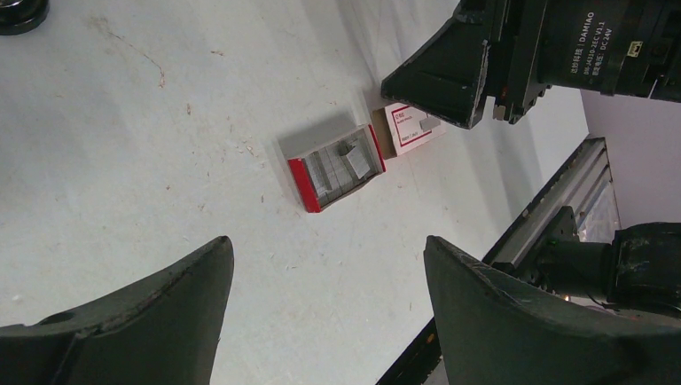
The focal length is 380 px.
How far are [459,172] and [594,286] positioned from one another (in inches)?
7.79

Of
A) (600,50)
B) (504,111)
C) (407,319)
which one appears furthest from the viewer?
(407,319)

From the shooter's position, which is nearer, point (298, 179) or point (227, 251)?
point (227, 251)

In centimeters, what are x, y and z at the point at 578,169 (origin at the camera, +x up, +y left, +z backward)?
(3.3, -34.4, -55.7)

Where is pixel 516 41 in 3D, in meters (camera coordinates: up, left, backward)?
(0.081, -0.094, -0.207)

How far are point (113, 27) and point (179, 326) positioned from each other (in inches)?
5.95

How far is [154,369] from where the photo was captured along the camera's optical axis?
3.24 inches

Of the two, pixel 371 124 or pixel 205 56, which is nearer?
pixel 205 56

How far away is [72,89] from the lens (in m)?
0.163

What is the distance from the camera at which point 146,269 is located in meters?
0.178

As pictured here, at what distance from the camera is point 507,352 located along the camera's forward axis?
0.079 meters

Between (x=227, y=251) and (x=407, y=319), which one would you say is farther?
(x=407, y=319)

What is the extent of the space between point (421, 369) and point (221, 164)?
22.9 centimetres

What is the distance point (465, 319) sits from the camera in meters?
0.104

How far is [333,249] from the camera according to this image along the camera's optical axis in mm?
255

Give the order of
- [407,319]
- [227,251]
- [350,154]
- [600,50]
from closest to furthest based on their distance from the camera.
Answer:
[227,251]
[600,50]
[350,154]
[407,319]

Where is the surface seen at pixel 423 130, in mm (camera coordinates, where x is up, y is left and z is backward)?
(48, -64, -300)

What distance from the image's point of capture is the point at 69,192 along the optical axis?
160 mm

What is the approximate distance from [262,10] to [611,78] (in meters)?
0.195

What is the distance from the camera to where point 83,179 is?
16.3cm

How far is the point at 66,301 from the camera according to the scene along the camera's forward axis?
157 millimetres

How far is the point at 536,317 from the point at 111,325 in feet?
0.259

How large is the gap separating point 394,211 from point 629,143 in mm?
539
